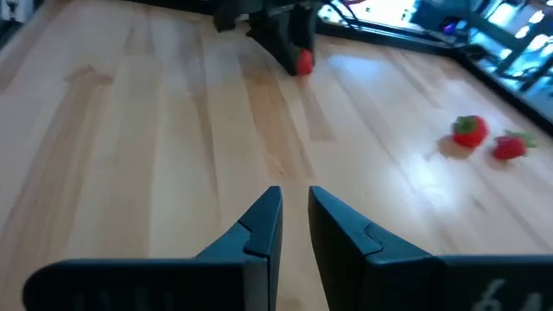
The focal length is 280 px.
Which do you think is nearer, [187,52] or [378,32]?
[187,52]

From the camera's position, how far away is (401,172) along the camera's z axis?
0.939ft

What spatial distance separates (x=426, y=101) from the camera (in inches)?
16.65

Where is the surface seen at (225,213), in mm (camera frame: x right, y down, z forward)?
(-36, 42, 201)

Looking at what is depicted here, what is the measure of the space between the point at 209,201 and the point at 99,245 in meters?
0.071

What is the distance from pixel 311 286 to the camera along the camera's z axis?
18.0 centimetres

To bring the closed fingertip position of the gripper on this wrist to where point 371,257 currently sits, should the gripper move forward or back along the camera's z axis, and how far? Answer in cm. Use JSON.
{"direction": "back", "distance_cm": 5.0}

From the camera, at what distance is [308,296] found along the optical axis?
6.87 inches

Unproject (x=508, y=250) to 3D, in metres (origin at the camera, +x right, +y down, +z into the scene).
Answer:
(0.205, 0.085, 0.246)

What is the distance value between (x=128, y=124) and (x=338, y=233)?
0.220m

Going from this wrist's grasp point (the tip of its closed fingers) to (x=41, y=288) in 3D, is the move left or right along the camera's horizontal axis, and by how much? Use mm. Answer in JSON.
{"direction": "left", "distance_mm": 40}

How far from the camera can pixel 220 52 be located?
368mm

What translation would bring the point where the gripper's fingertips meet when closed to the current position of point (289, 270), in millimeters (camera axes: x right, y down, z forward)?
(-2, 57, 74)

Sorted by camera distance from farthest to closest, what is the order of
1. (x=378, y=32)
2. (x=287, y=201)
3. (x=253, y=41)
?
(x=378, y=32) > (x=253, y=41) > (x=287, y=201)

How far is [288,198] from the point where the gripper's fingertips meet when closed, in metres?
0.118

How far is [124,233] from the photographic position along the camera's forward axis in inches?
6.82

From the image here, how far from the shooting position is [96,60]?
0.290 meters

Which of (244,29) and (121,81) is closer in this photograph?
(121,81)

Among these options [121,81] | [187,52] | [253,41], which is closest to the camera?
[121,81]

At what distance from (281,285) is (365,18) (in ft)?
1.818

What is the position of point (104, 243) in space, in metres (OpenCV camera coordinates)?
(-0.102, 0.052, 0.166)

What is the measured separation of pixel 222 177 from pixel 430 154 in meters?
0.243

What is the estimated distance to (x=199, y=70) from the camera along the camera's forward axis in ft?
1.068

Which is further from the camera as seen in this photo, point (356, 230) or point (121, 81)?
point (121, 81)

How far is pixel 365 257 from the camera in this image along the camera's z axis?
0.061 meters

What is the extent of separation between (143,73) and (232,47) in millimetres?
135

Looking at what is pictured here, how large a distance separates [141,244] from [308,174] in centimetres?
14.1
